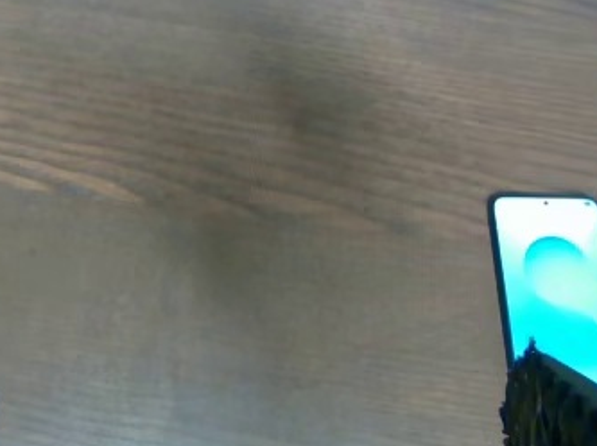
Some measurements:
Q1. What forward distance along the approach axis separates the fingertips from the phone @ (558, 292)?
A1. 22.6 centimeters

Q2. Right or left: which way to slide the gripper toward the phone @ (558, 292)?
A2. right

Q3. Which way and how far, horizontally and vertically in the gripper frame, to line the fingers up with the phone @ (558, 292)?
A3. right by 19.2 centimeters, down by 15.3 centimeters

